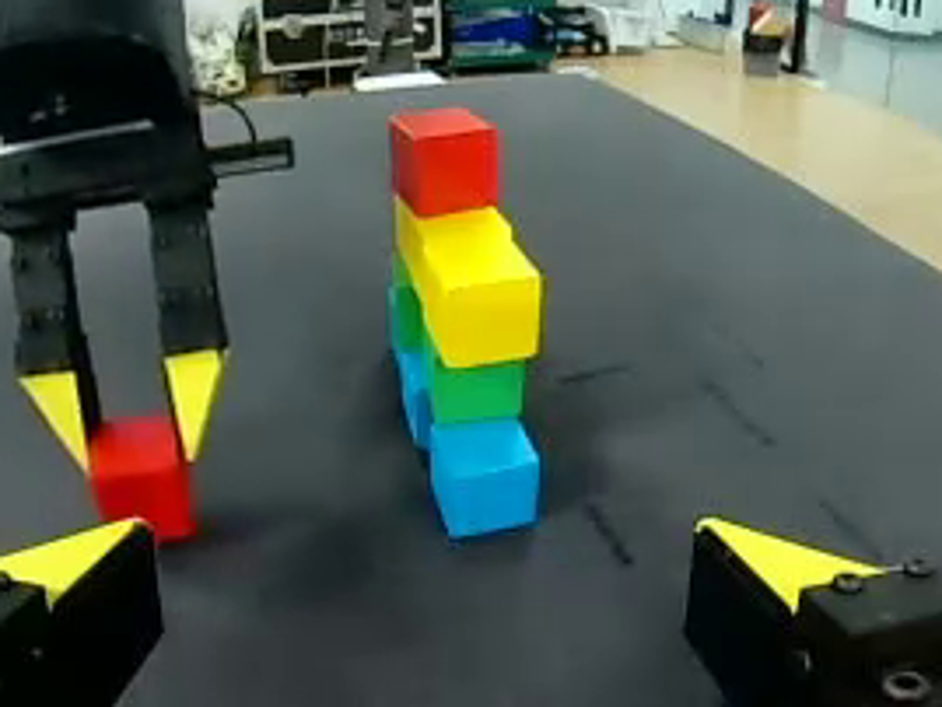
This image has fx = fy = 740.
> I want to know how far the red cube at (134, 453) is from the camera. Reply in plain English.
Seen from the camera, the red cube at (134, 453) lies at a depth of 0.222 m.
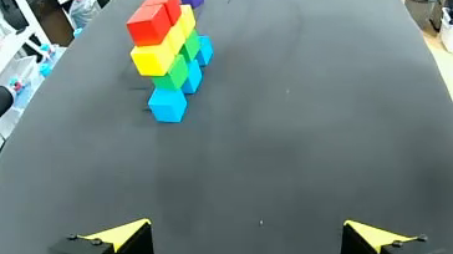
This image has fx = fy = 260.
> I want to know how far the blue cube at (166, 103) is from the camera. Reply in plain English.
Seen from the camera, the blue cube at (166, 103) lies at a depth of 0.271 m.
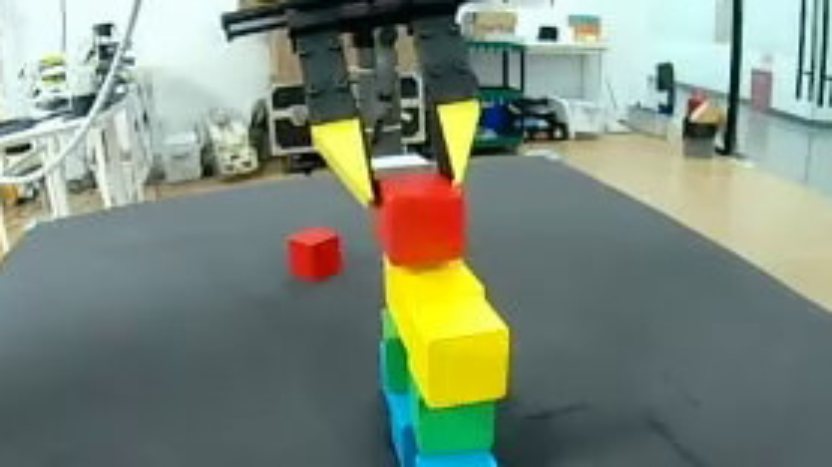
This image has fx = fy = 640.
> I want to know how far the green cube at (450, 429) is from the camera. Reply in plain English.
Seen from the camera, the green cube at (450, 429) lies at a depth of 0.243 m.
